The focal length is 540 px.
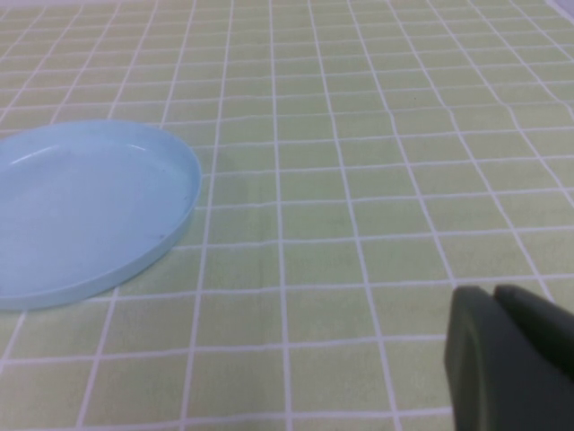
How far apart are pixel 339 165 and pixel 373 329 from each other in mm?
167

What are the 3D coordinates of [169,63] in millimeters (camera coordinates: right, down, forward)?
(-126, -179, 598)

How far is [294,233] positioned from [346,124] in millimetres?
155

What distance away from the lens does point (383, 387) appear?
0.930 feet

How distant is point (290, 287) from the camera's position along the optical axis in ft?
1.109

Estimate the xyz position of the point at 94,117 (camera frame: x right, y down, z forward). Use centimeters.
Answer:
(-17.8, -10.3, 51.2)

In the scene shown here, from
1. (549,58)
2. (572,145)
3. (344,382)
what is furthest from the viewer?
(549,58)

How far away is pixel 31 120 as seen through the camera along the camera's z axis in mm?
510

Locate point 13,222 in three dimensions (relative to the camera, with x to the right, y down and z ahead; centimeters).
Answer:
(-19.1, -0.4, 38.7)

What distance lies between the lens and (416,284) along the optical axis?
33.8 centimetres

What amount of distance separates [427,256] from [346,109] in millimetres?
202

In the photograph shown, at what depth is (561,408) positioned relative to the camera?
7.0 cm

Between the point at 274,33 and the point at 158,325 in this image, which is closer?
the point at 158,325

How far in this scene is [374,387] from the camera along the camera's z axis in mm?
284

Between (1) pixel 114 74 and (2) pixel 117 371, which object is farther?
(1) pixel 114 74

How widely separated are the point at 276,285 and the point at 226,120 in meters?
0.215

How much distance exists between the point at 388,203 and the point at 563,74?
0.289m

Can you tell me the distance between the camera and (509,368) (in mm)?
82

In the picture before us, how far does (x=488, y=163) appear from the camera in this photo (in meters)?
0.434

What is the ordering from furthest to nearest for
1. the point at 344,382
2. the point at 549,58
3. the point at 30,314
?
the point at 549,58
the point at 30,314
the point at 344,382

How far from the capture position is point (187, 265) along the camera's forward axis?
35.5 cm

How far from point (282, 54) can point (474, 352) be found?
1.813 ft

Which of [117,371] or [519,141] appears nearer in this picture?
[117,371]
